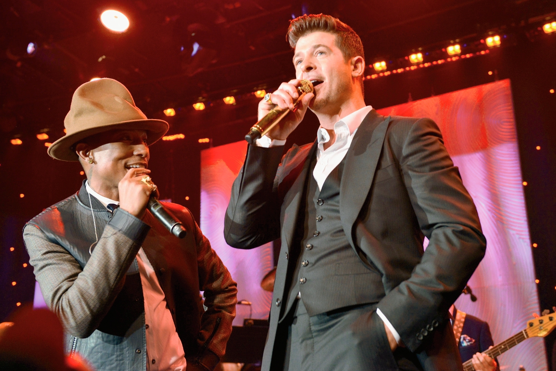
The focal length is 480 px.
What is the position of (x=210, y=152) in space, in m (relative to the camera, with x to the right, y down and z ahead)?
(-1.05, -0.52, 7.45)

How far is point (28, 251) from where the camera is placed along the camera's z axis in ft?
6.01

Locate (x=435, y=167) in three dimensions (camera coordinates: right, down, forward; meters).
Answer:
(0.48, -0.06, 1.44)

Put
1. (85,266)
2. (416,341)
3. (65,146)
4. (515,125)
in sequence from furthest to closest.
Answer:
(515,125) → (65,146) → (85,266) → (416,341)

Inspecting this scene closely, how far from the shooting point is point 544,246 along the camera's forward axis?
16.4 feet

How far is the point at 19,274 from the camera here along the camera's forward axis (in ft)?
21.7

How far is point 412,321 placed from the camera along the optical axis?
1237 mm

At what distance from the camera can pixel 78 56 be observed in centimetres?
592

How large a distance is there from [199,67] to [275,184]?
4.34 meters

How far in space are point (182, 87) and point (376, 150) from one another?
5.78m

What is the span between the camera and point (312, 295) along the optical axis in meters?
1.42

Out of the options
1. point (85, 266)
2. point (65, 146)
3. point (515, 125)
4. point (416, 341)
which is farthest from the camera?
point (515, 125)

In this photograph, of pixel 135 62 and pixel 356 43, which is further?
pixel 135 62

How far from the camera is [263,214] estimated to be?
5.74ft

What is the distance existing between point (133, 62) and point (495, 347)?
5196 millimetres

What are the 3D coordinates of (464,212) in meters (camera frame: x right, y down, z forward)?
(0.53, 0.07, 1.34)

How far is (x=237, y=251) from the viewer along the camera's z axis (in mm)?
7059

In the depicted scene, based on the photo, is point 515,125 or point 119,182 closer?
point 119,182

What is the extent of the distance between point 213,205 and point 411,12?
3802 millimetres

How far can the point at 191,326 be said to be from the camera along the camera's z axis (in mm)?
1979

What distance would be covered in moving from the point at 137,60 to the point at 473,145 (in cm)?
428

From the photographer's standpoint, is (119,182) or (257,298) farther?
(257,298)

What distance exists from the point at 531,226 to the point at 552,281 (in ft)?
1.93
